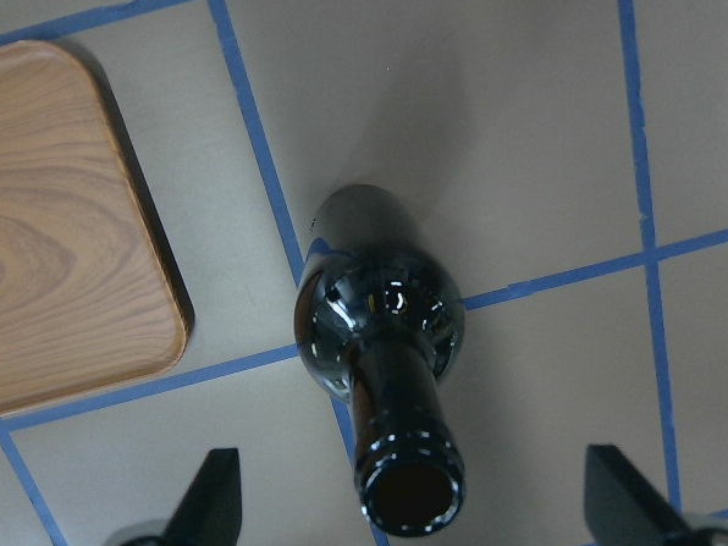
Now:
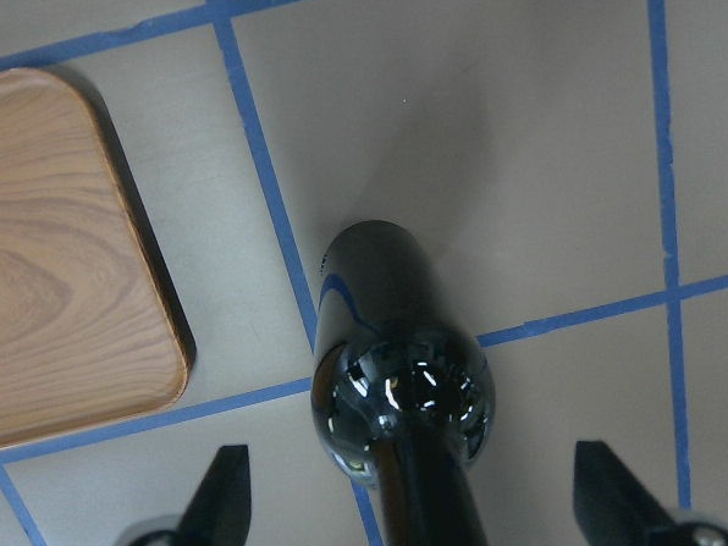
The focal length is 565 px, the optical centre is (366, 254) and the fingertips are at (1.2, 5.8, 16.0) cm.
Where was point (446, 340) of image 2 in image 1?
[421, 266]
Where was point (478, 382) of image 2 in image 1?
[449, 309]
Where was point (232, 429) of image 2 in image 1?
[230, 393]
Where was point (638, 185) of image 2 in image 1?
[612, 148]
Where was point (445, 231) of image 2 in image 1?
[428, 195]
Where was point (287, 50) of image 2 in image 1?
[276, 22]
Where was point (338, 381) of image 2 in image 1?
[317, 307]
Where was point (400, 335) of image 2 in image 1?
[374, 259]
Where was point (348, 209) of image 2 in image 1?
[337, 173]
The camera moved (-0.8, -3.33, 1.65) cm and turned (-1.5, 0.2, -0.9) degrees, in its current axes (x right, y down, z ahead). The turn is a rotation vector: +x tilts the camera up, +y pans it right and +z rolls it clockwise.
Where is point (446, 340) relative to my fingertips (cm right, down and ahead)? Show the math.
Match in image 1: (421, 266)
Lens distortion: small
Corrected for the turn = (421, 266) rotated by (1.5, -0.2, 0.9) degrees = (419, 252)
Parallax in y = 252 - 340 = -88 px
Pixels from centre = 252 - 254 = -2 px
Depth = (focal length * move down - pixels from centre * move ahead) / parallax = (565 * (-3.33) - (-2) * 1.65) / (-88) = (-1881.45 - (-3.3)) / (-88) = -1878.15 / (-88) = 21.3 cm
Right of the camera = (x - centre x) * depth / focal length = (446 - 366) * 21.3 / 565 = 3.0 cm
Down from the camera = (y - centre y) * depth / focal length = (340 - 254) * 21.3 / 565 = 3.2 cm
Offset = (right, down, depth) - fingertips = (3.0, 3.2, 21.3) - (1.2, 5.8, 16.0) = (1.8, -2.6, 5.3) cm
Between the fingers? no
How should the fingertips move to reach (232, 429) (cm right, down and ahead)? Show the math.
Match in image 1: (230, 393)
Lens distortion: small
Corrected for the turn = (230, 393) rotated by (1.5, -0.2, 0.9) degrees = (227, 375)
Parallax in y = 375 - 429 = -54 px
Pixels from centre = 375 - 254 = 121 px
Depth = (focal length * move down - pixels from centre * move ahead) / parallax = (565 * (-3.33) - 121 * 1.65) / (-54) = (-1881.45 - 199.65) / (-54) = -2081.1 / (-54) = 38.5 cm
Right of the camera = (x - centre x) * depth / focal length = (232 - 366) * 38.5 / 565 = -9.1 cm
Down from the camera = (y - centre y) * depth / focal length = (429 - 254) * 38.5 / 565 = 11.9 cm
Offset = (right, down, depth) - fingertips = (-9.1, 11.9, 38.5) - (1.2, 5.8, 16.0) = (-10.3, 6.1, 22.5) cm
Between the fingers? no
